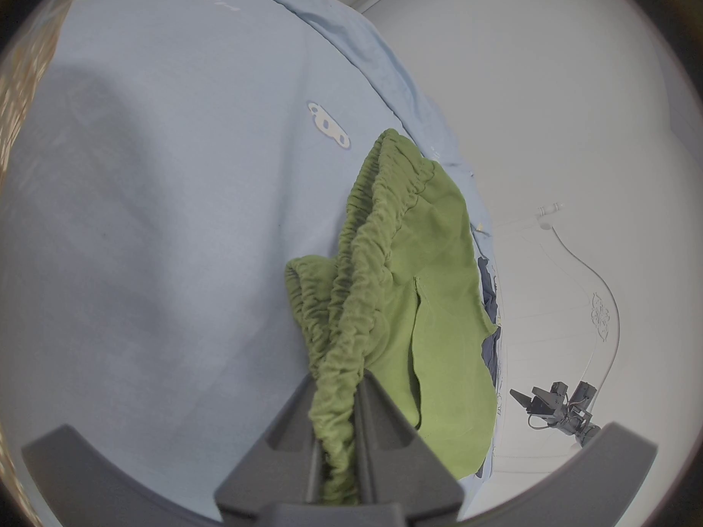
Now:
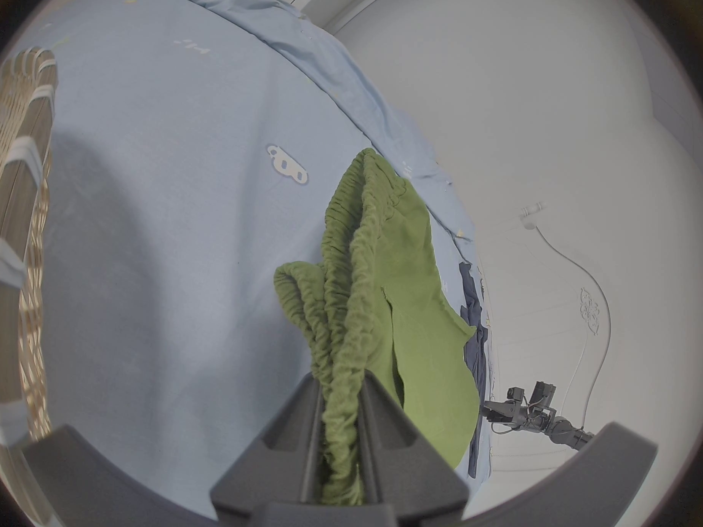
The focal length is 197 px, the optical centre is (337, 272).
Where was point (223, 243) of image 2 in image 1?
[260, 197]
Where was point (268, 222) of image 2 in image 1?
[312, 182]
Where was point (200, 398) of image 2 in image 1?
[224, 406]
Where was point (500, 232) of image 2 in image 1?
[515, 230]
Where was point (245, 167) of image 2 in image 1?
[285, 118]
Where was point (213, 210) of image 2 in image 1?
[248, 156]
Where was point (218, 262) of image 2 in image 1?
[253, 220]
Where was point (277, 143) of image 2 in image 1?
[318, 102]
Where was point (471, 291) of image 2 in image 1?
[488, 287]
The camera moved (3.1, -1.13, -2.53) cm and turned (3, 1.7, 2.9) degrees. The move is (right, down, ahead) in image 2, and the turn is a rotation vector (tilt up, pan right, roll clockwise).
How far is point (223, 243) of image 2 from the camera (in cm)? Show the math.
Match in image 1: (260, 197)
Lens distortion: too large to triangulate
Depth ~ 11.4 cm
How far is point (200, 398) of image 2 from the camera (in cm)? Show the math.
Match in image 1: (224, 406)
Lens distortion: too large to triangulate
Depth ~ 8.0 cm
